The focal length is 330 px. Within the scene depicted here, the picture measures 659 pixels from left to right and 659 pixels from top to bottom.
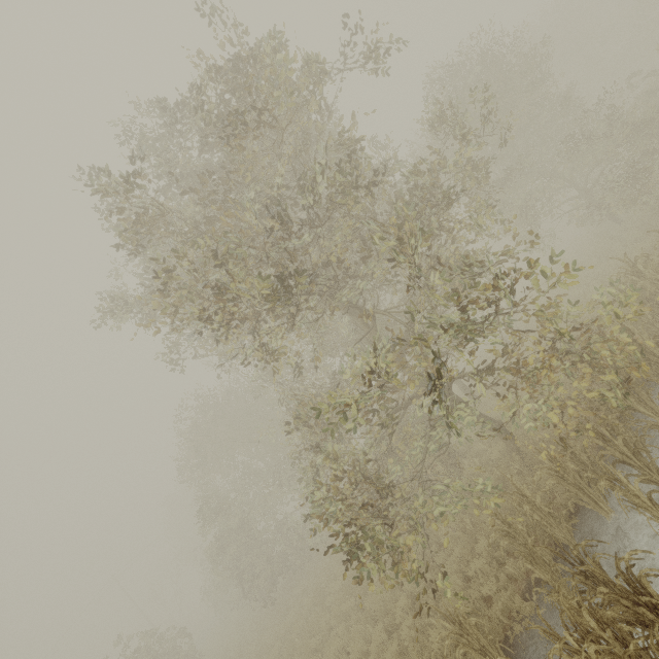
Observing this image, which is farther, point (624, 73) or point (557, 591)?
point (624, 73)

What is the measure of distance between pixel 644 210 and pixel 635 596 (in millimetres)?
15173

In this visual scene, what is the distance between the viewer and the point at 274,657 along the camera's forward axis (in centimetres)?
1372

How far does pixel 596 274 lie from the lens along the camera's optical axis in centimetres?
1497

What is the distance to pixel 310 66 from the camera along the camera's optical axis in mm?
7191

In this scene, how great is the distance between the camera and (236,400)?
827 inches

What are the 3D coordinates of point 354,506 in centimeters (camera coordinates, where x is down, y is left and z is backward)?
(366, -52, -682)

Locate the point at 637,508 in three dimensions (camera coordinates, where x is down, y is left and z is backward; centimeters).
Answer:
(274, -473, -505)

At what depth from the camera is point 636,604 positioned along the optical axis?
3.81 meters

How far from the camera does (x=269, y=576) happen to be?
19094 millimetres

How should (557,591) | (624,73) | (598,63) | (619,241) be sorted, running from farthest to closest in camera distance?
(624,73), (598,63), (619,241), (557,591)

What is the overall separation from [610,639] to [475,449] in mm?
8138

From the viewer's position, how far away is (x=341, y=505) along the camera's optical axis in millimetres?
6289

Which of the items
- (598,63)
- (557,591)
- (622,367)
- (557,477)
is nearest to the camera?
(557,591)

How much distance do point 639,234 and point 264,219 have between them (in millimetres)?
16644

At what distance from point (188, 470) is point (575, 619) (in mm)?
22549

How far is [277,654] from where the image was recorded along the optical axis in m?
13.6

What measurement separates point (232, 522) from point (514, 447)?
51.3 ft

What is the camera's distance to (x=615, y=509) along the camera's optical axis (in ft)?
20.9

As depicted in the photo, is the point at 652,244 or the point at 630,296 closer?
the point at 630,296

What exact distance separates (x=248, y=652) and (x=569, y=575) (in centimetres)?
1861

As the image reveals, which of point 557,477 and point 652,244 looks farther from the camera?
point 652,244
